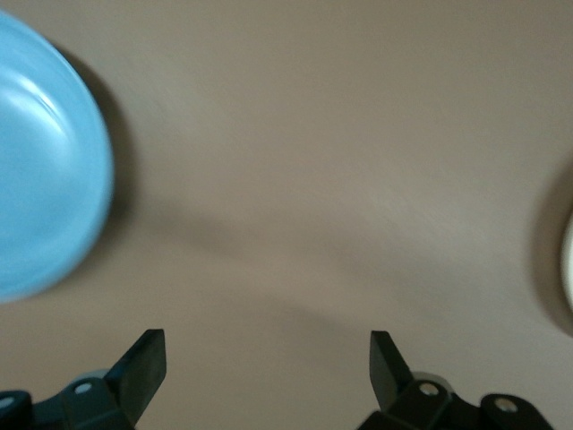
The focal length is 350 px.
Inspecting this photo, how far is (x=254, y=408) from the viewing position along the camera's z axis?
11.67 inches

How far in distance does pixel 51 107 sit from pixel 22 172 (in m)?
0.053

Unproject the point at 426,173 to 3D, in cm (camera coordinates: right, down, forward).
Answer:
(11.0, -3.6, 27.7)

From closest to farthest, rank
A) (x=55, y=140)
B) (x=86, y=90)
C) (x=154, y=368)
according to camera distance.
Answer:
(x=154, y=368), (x=86, y=90), (x=55, y=140)

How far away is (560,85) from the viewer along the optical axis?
27.4 cm

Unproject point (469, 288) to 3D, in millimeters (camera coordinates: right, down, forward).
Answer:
(153, 59, 294)

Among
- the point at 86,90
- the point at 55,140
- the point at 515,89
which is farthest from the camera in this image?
the point at 515,89

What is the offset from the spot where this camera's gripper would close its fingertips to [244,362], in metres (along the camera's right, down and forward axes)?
(-0.027, 0.058, 0.126)

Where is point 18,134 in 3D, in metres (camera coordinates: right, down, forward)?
(-0.197, -0.061, 0.250)

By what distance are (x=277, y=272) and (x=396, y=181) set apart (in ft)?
0.393

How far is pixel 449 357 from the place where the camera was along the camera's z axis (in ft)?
0.990

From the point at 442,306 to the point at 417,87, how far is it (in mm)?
182

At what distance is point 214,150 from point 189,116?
0.103 feet

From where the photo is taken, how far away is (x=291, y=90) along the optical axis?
262 millimetres

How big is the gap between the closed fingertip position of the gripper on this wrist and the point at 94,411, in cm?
8.5

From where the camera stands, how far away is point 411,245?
0.935 feet

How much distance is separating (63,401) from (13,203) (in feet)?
0.721

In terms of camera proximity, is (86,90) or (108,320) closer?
(86,90)

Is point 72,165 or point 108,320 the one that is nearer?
point 72,165

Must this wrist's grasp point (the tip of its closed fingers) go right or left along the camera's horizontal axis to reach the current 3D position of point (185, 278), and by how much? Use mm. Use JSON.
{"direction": "left", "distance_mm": 72}

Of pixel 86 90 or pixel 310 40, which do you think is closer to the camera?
pixel 86 90

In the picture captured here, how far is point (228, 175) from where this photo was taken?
0.268 meters

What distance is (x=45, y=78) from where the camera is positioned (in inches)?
9.48

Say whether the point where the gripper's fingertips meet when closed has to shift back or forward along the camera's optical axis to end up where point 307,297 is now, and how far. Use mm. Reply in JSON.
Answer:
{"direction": "forward", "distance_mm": 121}

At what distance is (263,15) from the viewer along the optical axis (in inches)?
9.99

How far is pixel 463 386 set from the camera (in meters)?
0.307

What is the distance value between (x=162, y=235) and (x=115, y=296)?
63 millimetres
